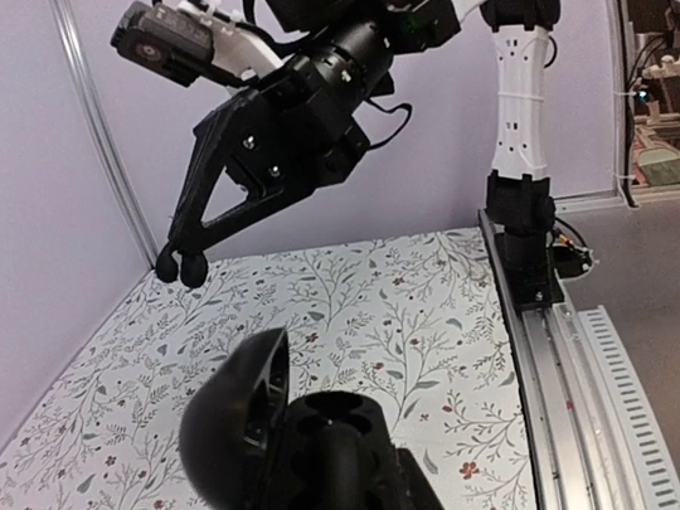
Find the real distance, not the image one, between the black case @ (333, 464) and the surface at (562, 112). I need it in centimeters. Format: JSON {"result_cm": 77.0}
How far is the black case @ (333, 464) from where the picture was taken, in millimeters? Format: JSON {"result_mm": 71}
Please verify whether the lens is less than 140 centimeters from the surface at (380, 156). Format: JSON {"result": true}
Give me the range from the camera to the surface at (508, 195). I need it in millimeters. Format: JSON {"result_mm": 516}
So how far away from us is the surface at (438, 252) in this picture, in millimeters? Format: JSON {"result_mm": 694}
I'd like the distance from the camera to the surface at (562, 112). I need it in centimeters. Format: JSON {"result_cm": 66.6}
